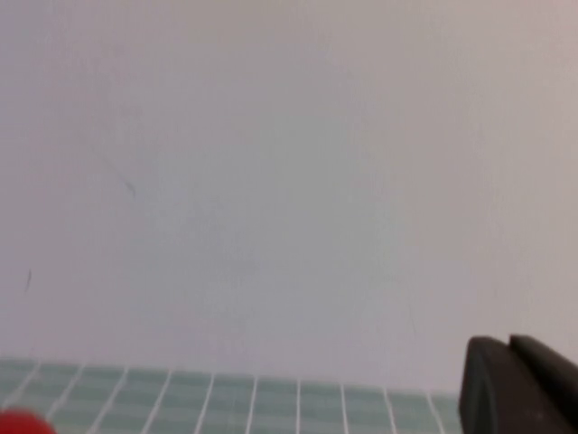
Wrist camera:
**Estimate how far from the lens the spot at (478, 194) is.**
53.7 cm

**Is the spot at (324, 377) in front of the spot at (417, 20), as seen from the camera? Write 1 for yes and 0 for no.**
0

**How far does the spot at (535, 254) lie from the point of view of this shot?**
55.3 cm

